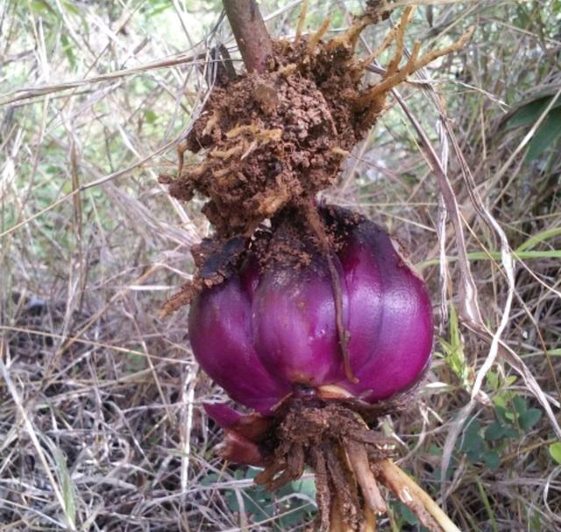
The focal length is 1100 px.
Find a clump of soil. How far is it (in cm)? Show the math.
Location: (284, 138)
Edge pixels: (163, 312), (405, 10)
Apparent size = sqrt((405 - 163)**2 + (312 - 10)**2) = 387 px
True size ~ 12.6 cm
Distance from the camera = focal length * true size / apparent size = 1100 * 12.6 / 387 = 35.8 cm
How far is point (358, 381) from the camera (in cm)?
36.2
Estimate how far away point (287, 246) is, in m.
0.367
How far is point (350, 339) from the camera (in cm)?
35.4
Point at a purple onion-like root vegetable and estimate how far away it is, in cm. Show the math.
Location: (302, 315)
Edge pixels: (192, 345), (429, 298)
Apparent size = sqrt((429 - 192)**2 + (345 - 298)**2) = 242 px
True size ~ 7.9 cm
Distance from the camera = focal length * true size / apparent size = 1100 * 7.9 / 242 = 35.9 cm
